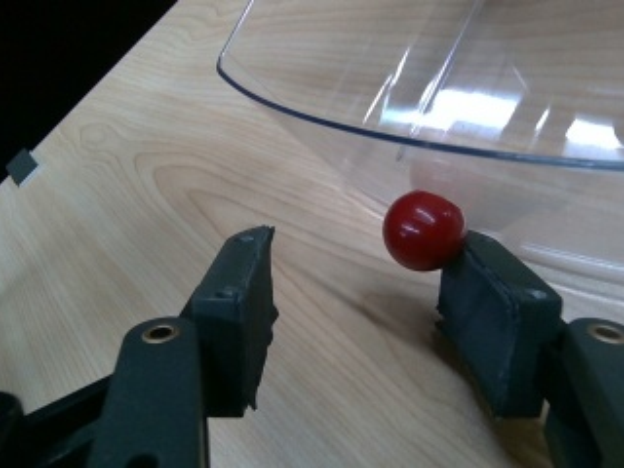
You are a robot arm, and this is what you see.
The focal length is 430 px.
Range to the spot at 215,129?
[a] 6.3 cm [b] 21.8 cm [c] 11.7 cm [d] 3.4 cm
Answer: b
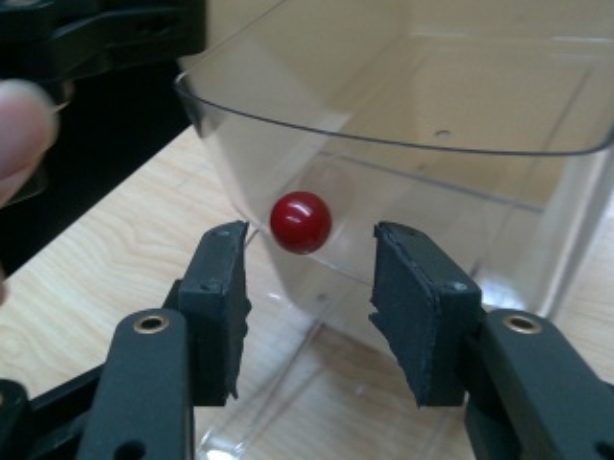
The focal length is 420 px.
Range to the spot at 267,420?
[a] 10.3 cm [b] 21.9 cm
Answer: b
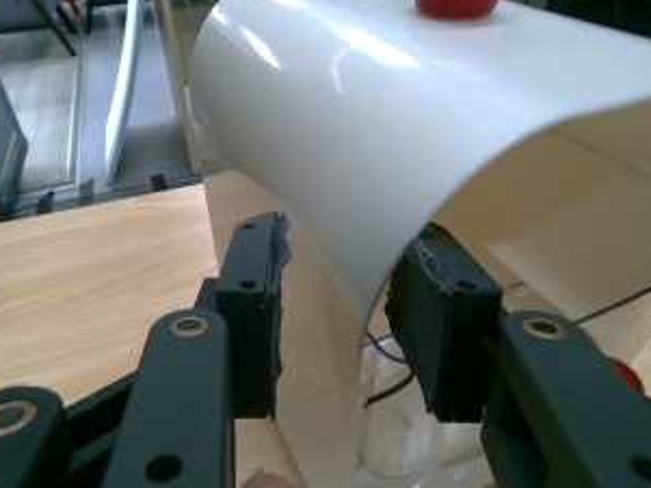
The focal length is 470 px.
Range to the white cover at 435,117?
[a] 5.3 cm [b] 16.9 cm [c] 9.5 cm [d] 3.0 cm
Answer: c
